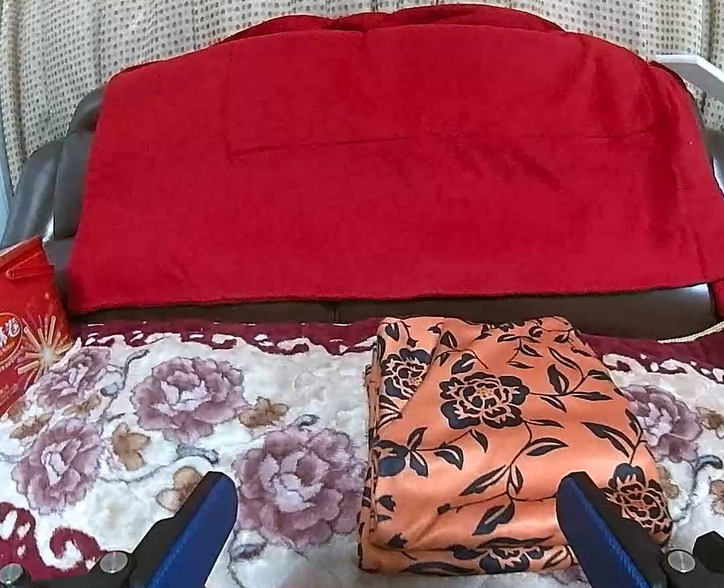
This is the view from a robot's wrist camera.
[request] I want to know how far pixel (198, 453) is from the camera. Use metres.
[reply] 0.371
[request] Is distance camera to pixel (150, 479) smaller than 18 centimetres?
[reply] nope
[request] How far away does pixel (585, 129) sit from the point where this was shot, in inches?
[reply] 22.7
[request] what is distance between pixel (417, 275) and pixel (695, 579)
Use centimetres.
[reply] 55.2
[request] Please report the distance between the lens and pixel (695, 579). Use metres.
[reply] 0.046
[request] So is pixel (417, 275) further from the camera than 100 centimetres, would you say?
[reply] nope
